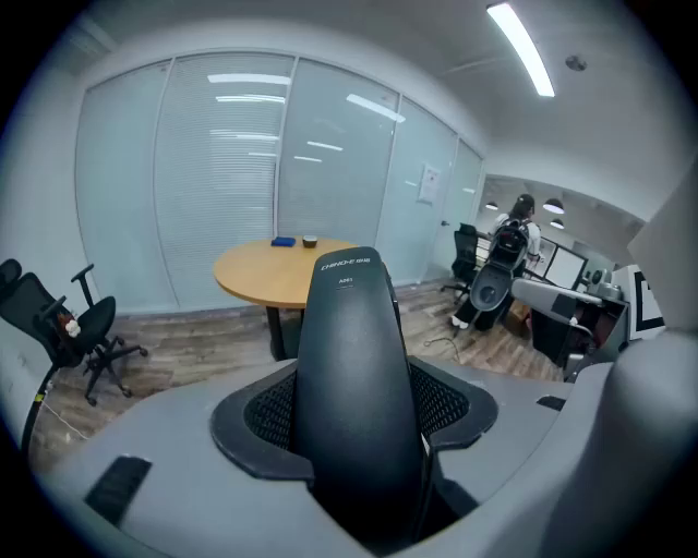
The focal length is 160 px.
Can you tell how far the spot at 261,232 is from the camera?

1287mm

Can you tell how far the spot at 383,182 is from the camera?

1554mm

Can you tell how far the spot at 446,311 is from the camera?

1916mm

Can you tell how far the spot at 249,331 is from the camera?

1237mm

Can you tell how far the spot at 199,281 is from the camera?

1186mm

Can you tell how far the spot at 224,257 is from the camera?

763mm

